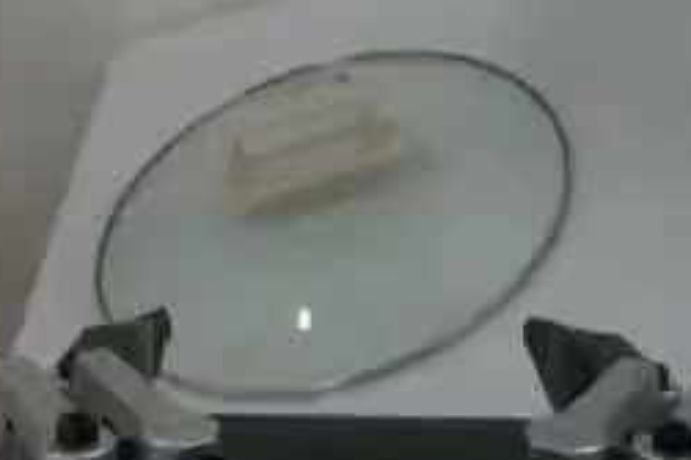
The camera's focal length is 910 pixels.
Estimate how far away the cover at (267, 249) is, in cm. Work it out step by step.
Actual size ≈ 28.5 cm
Opposite edges: (94, 319), (562, 132)
Apparent size = √((562 − 94)² + (319 − 132)²) = 504 px
Distance from the camera = focal length × actual size / apparent size = 910 × 28.5 / 504 = 51.5 cm
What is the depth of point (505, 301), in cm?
43.4
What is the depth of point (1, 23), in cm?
81.1
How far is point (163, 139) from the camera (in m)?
0.65
